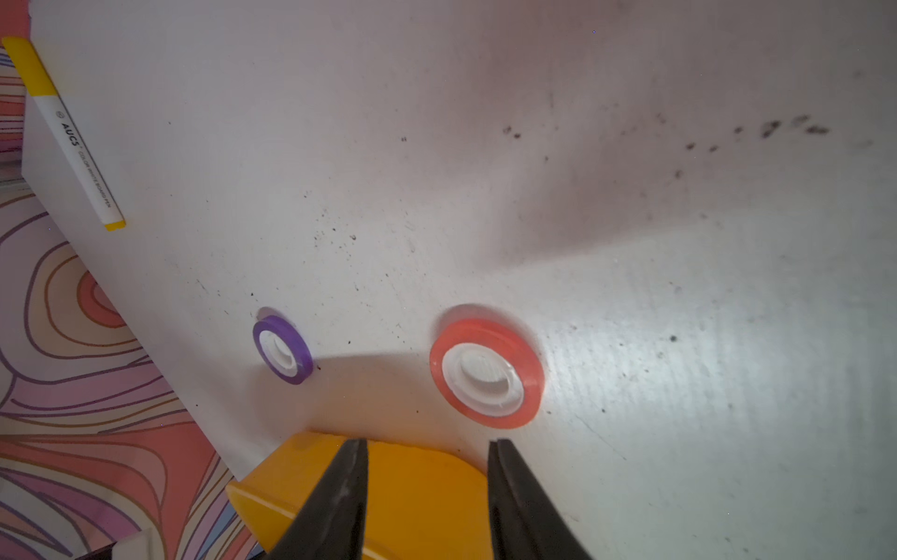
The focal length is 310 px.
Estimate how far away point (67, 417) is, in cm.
44.0
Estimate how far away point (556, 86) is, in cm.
9.5
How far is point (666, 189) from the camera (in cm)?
9.2
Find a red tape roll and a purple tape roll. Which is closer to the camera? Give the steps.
Red tape roll: at (478, 331), depth ≈ 14.0 cm
Purple tape roll: at (281, 346), depth ≈ 25.0 cm
Comparison: 14.0 < 25.0
Closer: red tape roll
